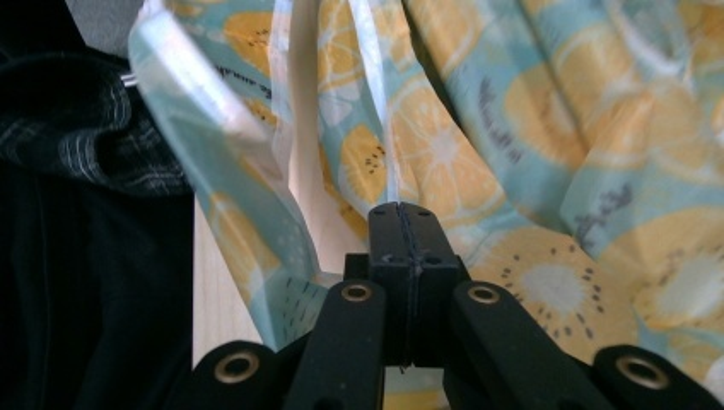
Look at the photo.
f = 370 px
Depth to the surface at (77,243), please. The camera is 8.3 in from the surface at (77,243).
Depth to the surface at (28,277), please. The camera is 7.4 in from the surface at (28,277).
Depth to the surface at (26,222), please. The camera is 8.0 in from the surface at (26,222).
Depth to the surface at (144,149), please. The camera is 10.9 in from the surface at (144,149).
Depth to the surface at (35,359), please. The camera is 6.9 in from the surface at (35,359).
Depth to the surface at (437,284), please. The camera is 3.0 in from the surface at (437,284).
